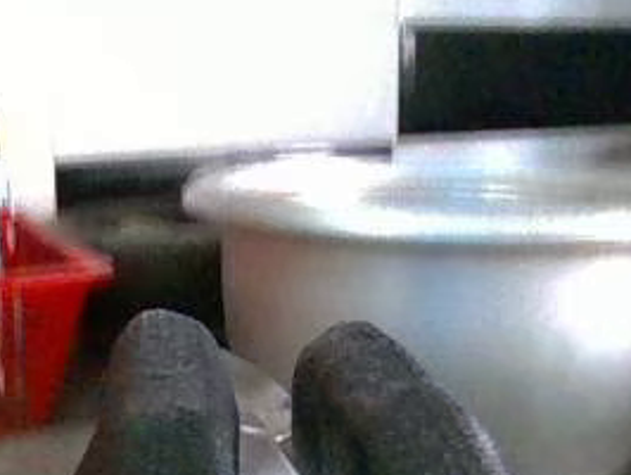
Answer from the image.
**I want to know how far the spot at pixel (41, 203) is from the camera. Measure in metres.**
approximately 0.662 metres

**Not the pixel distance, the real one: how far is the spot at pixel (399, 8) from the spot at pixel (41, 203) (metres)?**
approximately 0.328 metres

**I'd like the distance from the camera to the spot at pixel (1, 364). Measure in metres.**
approximately 0.437 metres

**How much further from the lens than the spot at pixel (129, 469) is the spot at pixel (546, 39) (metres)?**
approximately 0.794 metres

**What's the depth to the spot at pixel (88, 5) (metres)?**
approximately 0.671 metres

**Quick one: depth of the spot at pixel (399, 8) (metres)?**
approximately 0.790 metres

